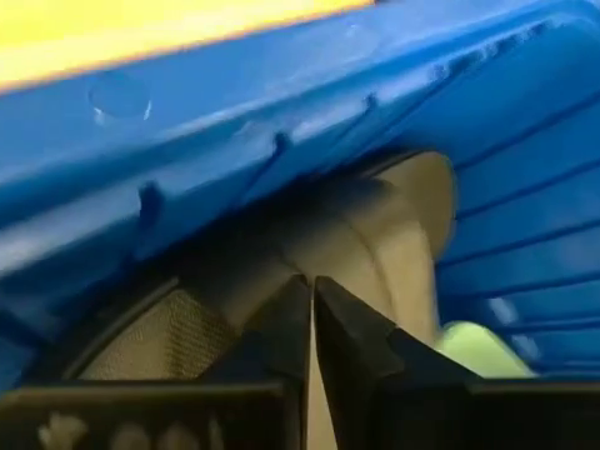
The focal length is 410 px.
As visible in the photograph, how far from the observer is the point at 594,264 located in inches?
9.91

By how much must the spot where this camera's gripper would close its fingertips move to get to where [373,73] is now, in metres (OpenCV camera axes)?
(0.014, -0.059, 0.001)

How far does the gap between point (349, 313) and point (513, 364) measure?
28.6cm

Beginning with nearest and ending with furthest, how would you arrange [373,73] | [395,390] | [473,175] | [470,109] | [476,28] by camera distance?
[395,390] → [373,73] → [476,28] → [470,109] → [473,175]

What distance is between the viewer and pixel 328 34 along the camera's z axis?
0.340 feet

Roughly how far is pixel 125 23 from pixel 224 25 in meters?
0.070

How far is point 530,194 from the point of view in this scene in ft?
0.853

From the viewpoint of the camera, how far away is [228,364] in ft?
0.205

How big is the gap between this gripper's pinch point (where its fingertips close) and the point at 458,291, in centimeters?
25.7

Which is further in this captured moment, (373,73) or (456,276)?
(456,276)

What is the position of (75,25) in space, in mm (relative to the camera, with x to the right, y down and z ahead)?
(-143, -127, 251)

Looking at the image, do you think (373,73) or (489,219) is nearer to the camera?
(373,73)

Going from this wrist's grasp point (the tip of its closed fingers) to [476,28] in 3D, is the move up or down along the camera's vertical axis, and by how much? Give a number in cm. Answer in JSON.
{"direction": "up", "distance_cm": 8.3}

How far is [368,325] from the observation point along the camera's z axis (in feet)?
0.249

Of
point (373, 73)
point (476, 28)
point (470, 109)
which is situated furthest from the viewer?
point (470, 109)

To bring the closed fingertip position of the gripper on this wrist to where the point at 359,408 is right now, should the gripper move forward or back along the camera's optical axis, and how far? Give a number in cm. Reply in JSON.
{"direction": "back", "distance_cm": 4.2}

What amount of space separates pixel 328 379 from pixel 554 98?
0.217 m

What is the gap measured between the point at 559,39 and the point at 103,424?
0.793 feet

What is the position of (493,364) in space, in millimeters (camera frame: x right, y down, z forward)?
(142, 103, 306)

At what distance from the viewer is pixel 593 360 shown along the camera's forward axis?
0.915 ft

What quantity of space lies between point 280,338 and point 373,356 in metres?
0.016

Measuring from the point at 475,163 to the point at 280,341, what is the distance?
24.6cm

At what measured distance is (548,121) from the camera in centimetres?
23.3

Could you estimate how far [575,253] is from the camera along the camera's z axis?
0.257 m

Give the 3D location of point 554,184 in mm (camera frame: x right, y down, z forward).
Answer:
(151, -24, 247)

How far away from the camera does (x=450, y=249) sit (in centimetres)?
32.3

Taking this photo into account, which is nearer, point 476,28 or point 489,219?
point 476,28
